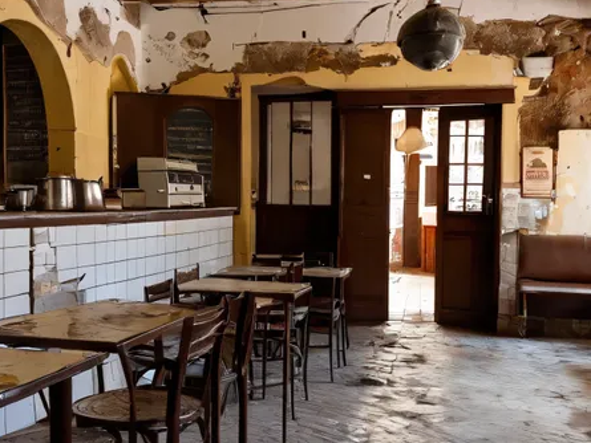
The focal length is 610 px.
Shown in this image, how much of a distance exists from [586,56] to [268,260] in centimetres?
377

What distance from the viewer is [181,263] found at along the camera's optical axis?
526 cm

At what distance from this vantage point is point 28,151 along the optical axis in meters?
5.98

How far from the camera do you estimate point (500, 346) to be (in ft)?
18.3

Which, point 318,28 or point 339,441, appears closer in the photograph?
point 339,441

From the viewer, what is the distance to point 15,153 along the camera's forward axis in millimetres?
6021

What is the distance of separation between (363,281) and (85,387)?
11.4 ft

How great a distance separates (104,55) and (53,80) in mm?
807

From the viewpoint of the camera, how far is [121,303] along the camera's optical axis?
9.49ft

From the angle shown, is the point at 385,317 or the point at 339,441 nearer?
the point at 339,441

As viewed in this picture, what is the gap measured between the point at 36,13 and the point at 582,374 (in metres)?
5.10

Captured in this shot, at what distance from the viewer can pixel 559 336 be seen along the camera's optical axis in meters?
6.00

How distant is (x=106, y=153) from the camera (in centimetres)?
603

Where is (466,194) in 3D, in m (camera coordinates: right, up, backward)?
(1.85, 0.29, -6.45)

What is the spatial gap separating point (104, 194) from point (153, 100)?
1301mm

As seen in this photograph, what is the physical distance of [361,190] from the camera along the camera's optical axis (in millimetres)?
6596

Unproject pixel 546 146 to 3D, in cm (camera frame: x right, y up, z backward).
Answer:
(256, 76, -605)

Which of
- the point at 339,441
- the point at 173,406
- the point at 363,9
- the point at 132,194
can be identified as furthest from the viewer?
the point at 363,9

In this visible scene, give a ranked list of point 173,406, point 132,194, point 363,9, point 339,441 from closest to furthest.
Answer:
point 173,406, point 339,441, point 132,194, point 363,9

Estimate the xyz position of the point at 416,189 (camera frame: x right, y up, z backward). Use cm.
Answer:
(241, 65, -1195)

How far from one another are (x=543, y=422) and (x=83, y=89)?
4.57 m

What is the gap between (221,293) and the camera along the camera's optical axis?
356cm

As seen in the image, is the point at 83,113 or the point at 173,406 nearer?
the point at 173,406
